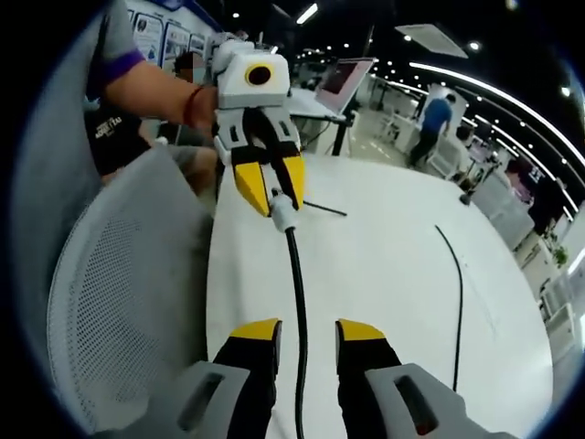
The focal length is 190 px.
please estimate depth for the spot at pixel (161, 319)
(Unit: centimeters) 16.8
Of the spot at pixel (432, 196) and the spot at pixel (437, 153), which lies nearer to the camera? spot at pixel (432, 196)
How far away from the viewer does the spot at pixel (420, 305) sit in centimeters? 29.1
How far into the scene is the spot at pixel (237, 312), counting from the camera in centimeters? 23.9
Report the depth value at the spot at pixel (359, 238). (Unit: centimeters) 38.7
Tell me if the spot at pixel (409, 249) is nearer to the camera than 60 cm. yes
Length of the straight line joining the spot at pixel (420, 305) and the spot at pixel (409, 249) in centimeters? 14.3
